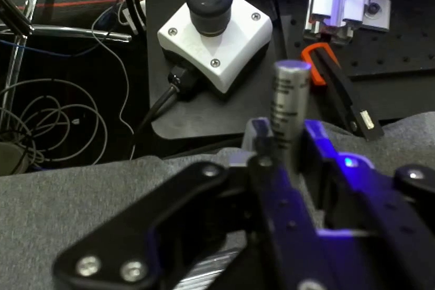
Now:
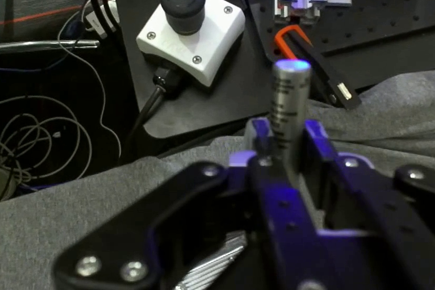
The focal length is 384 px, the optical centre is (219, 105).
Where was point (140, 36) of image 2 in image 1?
[162, 31]
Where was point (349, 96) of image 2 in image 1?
[371, 126]
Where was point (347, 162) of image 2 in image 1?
on the gripper
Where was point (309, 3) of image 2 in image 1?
[343, 21]
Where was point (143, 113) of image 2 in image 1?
[153, 110]
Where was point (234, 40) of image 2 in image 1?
[258, 48]
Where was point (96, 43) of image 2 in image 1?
[128, 38]
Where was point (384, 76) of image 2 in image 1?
[413, 111]
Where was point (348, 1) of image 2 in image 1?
[385, 26]
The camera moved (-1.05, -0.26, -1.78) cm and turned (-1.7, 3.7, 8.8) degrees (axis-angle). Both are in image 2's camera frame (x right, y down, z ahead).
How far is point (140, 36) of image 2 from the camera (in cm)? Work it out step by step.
Match in image 1: (162, 31)
Lens distortion: small
Corrected for the turn = (162, 31) rotated by (1.7, -3.7, -8.8) degrees = (124, 30)
Disparity in x = 124 − 140 = -16 px
Pixels from centre = 124 − 219 = -95 px
Depth = (focal length × move right − pixels from centre × move ahead) ÷ disparity = (384 × (-1.05) − (-95) × (-1.78)) ÷ (-16) = (-403.2 − 169.1) ÷ (-16) = -572.3 ÷ (-16) = 35.8 cm
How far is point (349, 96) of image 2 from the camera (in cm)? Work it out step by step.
Match in image 1: (371, 126)
Lens distortion: small
Corrected for the turn = (371, 126) rotated by (1.7, -3.7, -8.8) degrees = (344, 93)
Disparity in x = 344 − 349 = -5 px, too small to triangulate
Depth ≈ 34.6 cm
